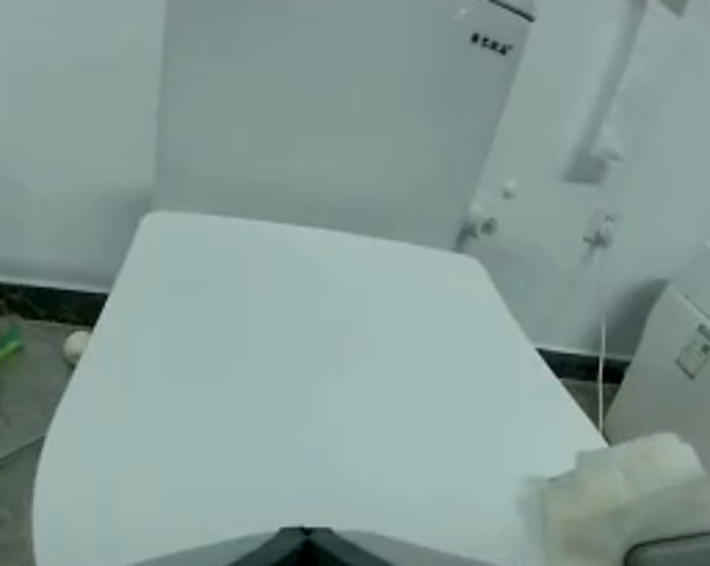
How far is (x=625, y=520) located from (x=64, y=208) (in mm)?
915

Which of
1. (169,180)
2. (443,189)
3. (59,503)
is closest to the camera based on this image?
(59,503)

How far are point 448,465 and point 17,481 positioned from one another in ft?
2.144

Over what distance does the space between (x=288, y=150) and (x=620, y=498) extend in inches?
15.09

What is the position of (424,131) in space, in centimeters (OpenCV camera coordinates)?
(7.2, -15.6, 42.5)

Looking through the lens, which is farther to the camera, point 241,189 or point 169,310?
point 241,189

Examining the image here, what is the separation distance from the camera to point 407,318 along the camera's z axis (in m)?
0.339

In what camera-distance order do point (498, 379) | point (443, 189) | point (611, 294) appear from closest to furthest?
1. point (498, 379)
2. point (443, 189)
3. point (611, 294)

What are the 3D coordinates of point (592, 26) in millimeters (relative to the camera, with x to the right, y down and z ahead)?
(463, -498, 711)

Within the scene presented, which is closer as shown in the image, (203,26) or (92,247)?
(203,26)

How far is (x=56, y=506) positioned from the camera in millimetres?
139

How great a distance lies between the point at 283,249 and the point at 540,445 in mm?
259

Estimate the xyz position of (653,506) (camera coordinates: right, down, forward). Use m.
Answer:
(0.142, 0.099, 0.160)

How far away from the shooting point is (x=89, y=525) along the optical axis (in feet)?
0.457

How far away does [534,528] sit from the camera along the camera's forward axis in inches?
8.32

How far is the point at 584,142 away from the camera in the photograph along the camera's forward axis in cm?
82.6

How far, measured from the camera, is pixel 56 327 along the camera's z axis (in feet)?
2.521

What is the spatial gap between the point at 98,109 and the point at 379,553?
80.4 cm

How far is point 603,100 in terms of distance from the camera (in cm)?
77.7

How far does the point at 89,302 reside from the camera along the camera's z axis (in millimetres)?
783

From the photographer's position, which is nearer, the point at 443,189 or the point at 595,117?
the point at 443,189

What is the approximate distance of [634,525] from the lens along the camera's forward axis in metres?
0.161

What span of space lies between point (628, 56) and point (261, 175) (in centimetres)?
77.6
